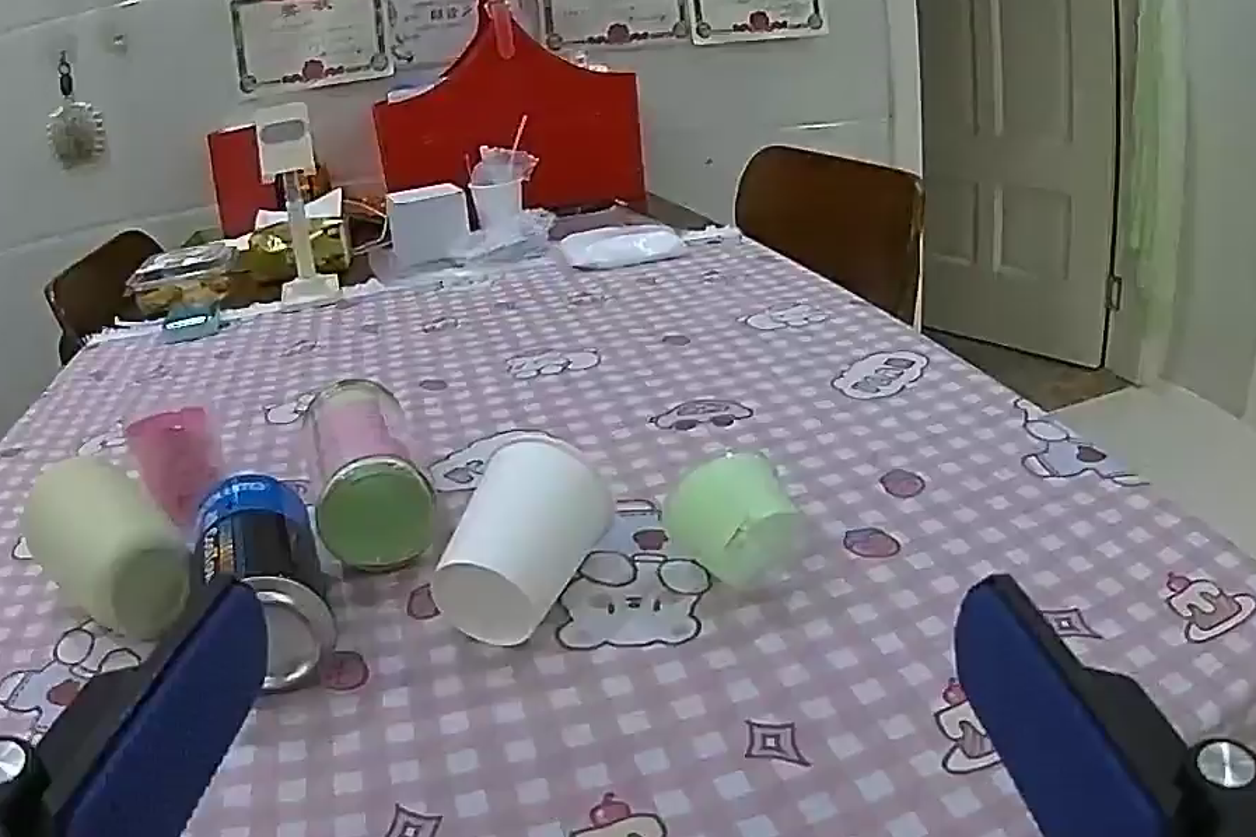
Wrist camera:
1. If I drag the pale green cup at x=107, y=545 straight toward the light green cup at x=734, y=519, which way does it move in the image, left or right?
Right
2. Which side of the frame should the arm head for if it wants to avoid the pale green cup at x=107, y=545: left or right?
Right
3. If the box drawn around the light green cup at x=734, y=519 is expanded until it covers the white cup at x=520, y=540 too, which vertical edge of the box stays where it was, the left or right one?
Right
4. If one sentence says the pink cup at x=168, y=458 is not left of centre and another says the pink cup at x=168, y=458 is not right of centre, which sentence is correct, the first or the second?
The second
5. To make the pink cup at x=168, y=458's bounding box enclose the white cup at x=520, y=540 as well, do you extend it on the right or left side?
Right
